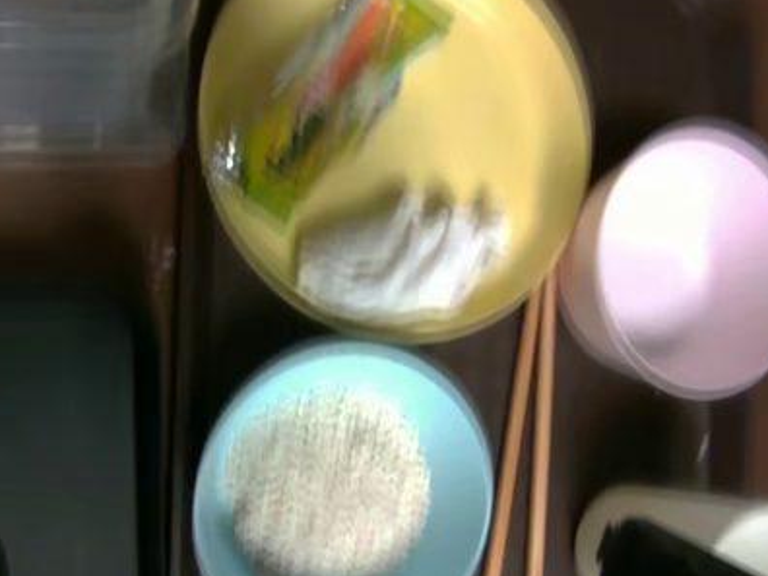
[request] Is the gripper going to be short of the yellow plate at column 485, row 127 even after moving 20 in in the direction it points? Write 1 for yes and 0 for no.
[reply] 0
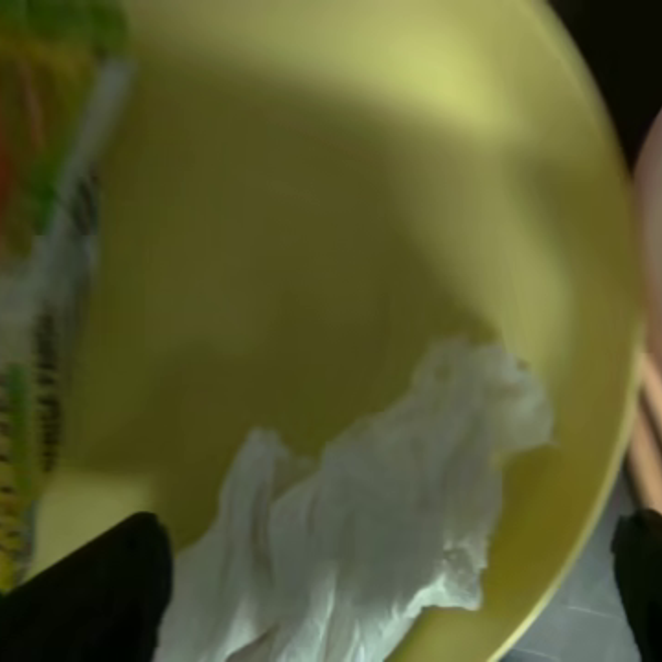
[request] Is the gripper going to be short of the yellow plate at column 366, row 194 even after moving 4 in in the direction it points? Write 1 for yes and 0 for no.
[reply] 0
